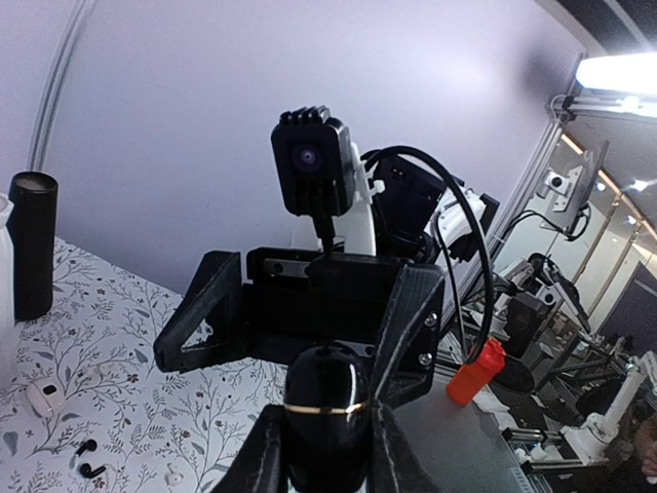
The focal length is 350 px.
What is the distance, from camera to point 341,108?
62.4 cm

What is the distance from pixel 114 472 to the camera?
0.947ft

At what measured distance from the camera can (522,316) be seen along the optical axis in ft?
7.230

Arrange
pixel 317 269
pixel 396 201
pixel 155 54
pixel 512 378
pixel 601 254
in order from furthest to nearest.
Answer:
pixel 601 254 > pixel 512 378 > pixel 155 54 > pixel 396 201 > pixel 317 269

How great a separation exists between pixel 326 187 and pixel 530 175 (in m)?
0.698

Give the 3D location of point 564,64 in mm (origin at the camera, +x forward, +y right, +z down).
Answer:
(609, 552, -411)

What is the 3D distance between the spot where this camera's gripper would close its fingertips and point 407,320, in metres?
0.057

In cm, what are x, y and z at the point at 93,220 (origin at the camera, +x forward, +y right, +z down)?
(65.6, -51.1, -4.8)

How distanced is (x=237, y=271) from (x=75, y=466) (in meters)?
0.334

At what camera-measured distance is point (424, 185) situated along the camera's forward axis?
0.239m

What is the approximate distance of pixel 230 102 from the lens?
1.981 ft

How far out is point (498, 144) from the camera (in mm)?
669

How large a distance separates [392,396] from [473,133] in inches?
25.98

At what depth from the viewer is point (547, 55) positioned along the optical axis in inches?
23.66

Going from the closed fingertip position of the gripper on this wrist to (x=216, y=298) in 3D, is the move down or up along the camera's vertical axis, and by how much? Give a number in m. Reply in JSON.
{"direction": "up", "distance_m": 0.023}

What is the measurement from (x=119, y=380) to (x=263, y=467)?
0.473 metres

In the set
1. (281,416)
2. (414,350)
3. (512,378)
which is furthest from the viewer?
(512,378)

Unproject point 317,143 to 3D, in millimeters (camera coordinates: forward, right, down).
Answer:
(165, -4, -48)

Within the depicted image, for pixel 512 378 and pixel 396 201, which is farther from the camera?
pixel 512 378

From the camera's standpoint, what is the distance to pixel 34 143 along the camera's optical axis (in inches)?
21.88

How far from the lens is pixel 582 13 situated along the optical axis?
1.592m

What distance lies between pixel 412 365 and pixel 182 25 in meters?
0.682

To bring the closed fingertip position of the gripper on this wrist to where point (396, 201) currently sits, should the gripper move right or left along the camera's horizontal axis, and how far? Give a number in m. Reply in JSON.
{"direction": "right", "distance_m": 0.050}

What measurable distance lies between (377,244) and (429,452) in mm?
524

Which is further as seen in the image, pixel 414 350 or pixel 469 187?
pixel 469 187

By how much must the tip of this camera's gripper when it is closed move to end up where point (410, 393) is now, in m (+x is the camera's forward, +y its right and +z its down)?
(0.054, 0.039, 0.018)
